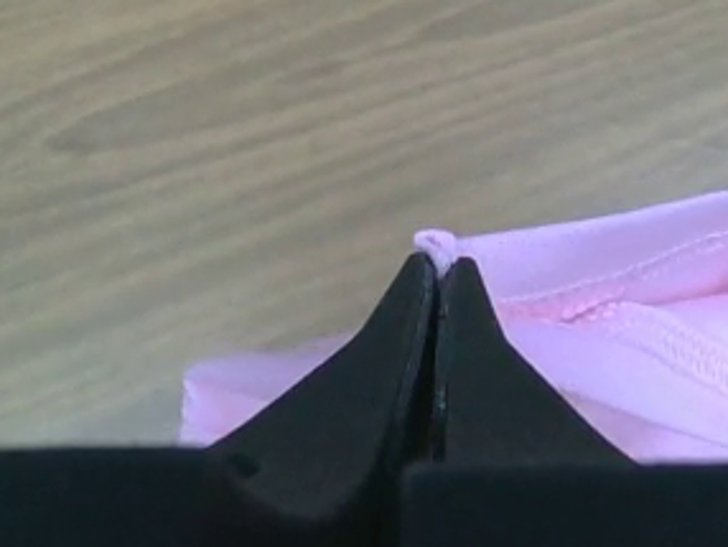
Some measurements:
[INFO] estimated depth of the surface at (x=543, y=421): 8.6 cm
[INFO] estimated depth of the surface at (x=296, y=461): 7.8 cm
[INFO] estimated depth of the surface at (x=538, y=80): 30.7 cm
